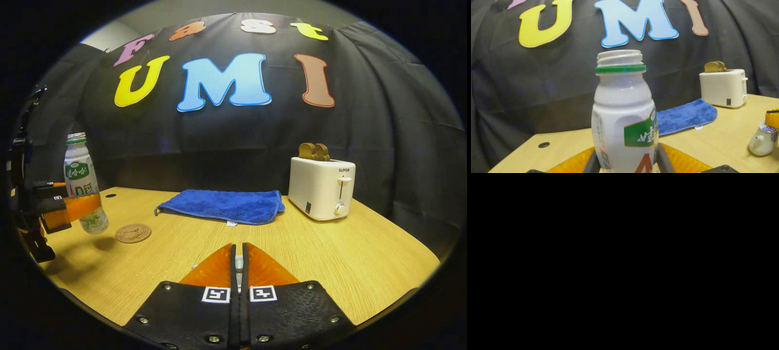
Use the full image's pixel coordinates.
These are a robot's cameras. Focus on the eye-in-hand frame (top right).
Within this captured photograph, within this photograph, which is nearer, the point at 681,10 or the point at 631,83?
the point at 631,83

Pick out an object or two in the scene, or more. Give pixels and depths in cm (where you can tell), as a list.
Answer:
- teapot (762, 140)
- bottle (625, 124): 8.2 cm

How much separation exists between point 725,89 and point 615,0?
0.700 m

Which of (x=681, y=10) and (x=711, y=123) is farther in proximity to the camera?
(x=681, y=10)

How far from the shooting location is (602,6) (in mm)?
510

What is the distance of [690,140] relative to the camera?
0.303 m

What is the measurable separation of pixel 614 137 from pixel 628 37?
0.534 m

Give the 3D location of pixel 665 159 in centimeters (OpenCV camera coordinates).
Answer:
(3.5, 7.3, 9.2)

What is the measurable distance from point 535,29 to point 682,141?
82.8 cm

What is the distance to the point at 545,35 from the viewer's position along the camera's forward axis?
0.489 m

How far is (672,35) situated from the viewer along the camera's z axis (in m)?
0.552

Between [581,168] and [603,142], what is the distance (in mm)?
36

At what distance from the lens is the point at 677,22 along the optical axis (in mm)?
554

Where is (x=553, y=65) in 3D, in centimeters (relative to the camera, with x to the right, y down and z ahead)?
(-31.9, -10.8, 50.7)

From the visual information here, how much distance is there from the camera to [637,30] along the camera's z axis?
1.745 feet

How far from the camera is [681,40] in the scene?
560 millimetres

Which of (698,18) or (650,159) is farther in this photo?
(698,18)

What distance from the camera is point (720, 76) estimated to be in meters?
0.445
